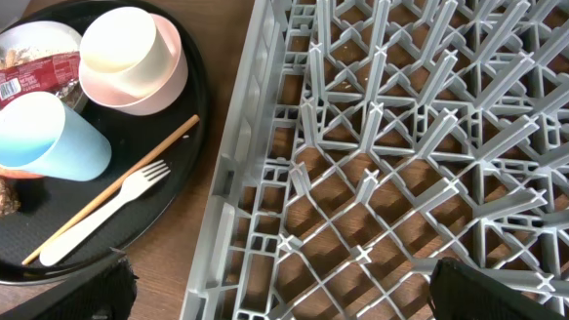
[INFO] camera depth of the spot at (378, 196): 0.308 m
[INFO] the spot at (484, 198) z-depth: 0.291 m
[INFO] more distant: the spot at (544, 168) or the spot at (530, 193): the spot at (544, 168)
